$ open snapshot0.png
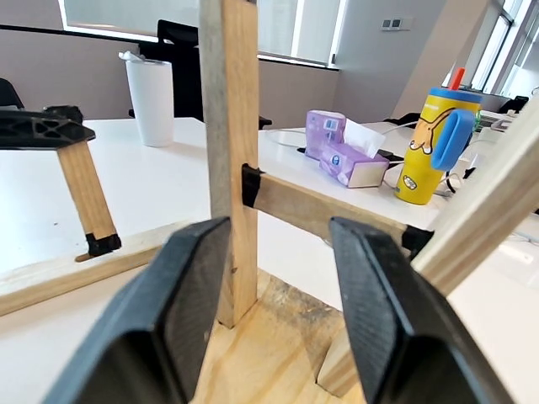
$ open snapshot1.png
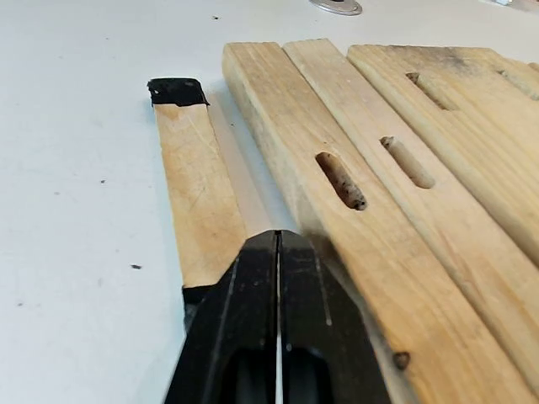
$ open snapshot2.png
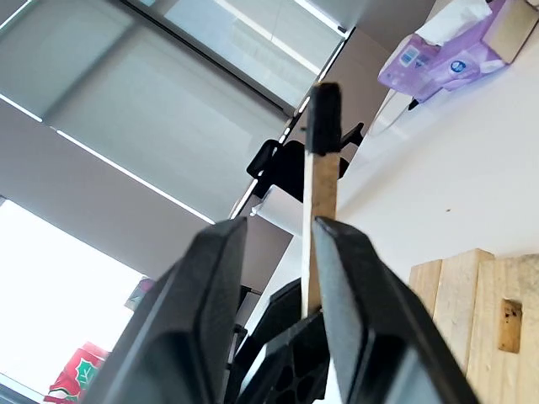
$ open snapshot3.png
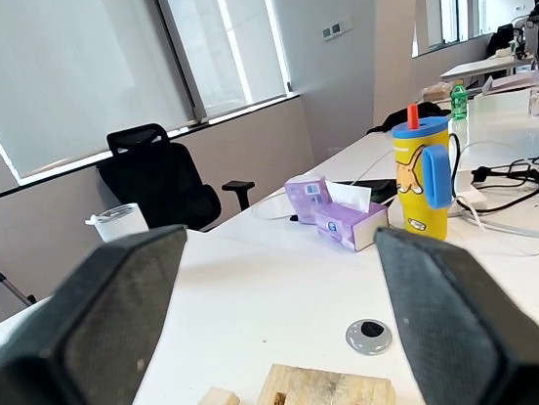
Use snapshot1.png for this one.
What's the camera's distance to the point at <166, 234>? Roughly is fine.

94mm.

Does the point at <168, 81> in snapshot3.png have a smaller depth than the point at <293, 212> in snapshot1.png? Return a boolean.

False

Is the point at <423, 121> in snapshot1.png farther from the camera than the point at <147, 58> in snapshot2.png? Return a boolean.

False

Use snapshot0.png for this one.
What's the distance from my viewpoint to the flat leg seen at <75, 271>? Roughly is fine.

227mm.

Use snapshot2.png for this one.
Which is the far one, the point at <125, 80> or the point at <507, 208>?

The point at <125, 80>.

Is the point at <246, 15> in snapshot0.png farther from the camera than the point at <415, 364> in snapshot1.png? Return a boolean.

True

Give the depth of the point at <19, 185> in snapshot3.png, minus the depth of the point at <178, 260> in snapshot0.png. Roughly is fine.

1276mm.

